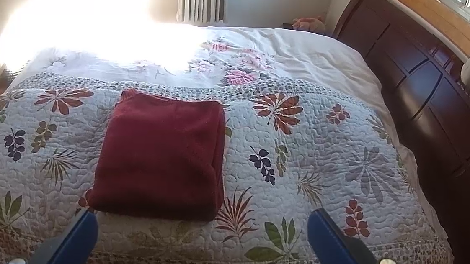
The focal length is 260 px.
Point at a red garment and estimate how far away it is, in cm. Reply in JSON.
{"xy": [160, 160], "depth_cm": 46.5}
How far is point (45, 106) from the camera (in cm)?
61.6
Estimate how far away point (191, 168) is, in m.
0.455
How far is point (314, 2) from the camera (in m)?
1.910
